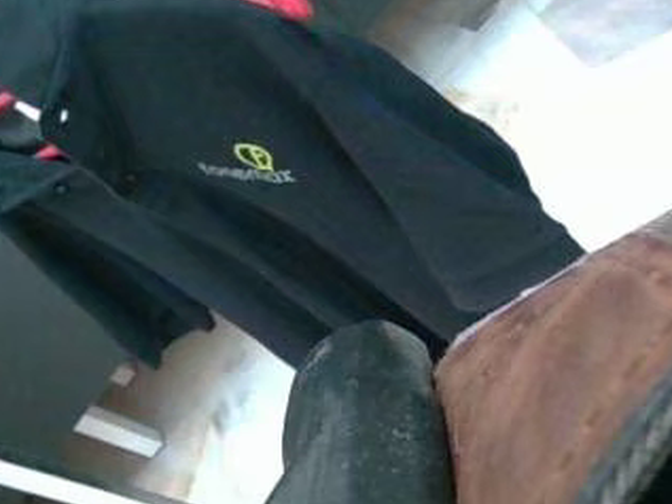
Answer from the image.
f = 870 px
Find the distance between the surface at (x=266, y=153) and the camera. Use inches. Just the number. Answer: 21
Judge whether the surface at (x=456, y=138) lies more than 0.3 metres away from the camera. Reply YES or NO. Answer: YES
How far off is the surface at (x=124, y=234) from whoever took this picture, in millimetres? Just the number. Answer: 652
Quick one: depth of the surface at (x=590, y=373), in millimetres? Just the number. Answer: 68
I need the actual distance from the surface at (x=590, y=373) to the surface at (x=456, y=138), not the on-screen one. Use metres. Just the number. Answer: 0.43
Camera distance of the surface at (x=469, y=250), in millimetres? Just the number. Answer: 510
